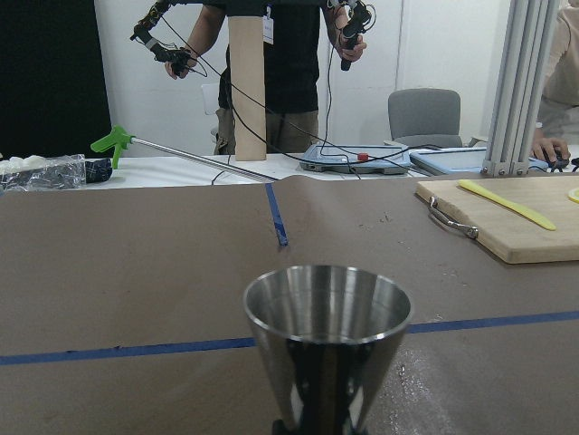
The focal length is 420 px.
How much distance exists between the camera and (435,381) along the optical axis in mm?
266

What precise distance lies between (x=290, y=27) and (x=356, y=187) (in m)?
1.025

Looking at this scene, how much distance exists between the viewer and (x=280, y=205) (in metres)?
0.578

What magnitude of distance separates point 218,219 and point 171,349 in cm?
24.9

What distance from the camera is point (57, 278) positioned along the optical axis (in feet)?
1.290

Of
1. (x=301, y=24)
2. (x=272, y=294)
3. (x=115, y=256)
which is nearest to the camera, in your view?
(x=272, y=294)

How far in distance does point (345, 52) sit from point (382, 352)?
1293 millimetres

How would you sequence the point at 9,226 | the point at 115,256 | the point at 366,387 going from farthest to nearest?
the point at 9,226 > the point at 115,256 > the point at 366,387

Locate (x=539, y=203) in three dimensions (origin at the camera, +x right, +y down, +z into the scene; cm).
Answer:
(31.3, -2.1, 52.7)

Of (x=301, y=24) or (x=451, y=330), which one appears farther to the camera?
(x=301, y=24)

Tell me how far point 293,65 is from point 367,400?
1477 mm

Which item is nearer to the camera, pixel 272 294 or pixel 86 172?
pixel 272 294

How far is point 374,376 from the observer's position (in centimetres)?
17.2

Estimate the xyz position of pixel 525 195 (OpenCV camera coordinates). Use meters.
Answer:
(0.312, -0.033, 0.558)

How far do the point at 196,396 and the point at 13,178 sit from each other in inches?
32.23

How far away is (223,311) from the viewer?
0.342 metres

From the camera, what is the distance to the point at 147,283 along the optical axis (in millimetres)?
385

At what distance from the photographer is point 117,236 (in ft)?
1.578

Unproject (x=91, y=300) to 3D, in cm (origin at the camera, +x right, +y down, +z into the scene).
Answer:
(-16.9, 6.8, 35.8)

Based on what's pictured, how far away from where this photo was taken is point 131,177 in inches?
43.35

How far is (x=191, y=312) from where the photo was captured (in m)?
0.341

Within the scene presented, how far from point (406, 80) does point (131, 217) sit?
2372 millimetres

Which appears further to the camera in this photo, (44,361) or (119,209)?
(119,209)
